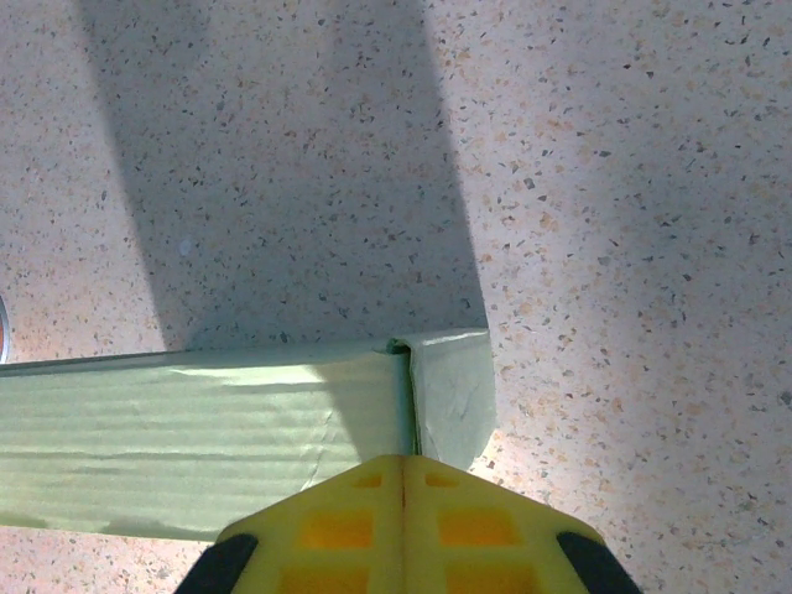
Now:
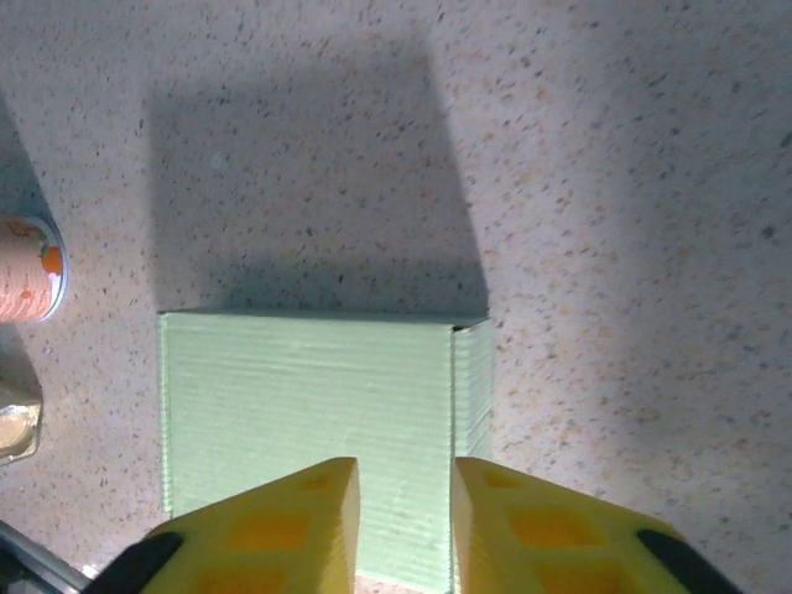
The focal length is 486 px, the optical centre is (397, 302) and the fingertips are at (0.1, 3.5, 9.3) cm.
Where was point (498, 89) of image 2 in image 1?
[498, 209]
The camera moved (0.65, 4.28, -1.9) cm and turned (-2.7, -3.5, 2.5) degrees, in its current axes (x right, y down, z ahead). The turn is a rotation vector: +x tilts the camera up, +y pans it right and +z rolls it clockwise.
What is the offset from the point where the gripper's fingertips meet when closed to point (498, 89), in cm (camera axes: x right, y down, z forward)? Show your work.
Same point in image 1: (498, 209)
Lens distortion: small
With the camera's turn undone = (498, 209) rotated by (2.7, 3.5, -2.5) degrees = (526, 178)
Parallax in y = 178 - 89 = 89 px
Pixels from centre = 178 - 302 = -124 px
Depth = (focal length * move down - pixels from centre * move ahead) / parallax = (486 * 4.28 - (-124) * (-1.9)) / 89 = (2080.08 - 235.6) / 89 = 1844.48 / 89 = 20.7 cm
Right of the camera = (x - centre x) * depth / focal length = (498 - 397) * 20.7 / 486 = 4.3 cm
Down from the camera = (y - centre y) * depth / focal length = (89 - 302) * 20.7 / 486 = -9.1 cm
From the fingertips = (right, down, depth) - fingertips = (4.3, -9.1, 20.7) - (0.1, 3.5, 9.3) = (4.2, -12.6, 11.4) cm
Between the fingers? no
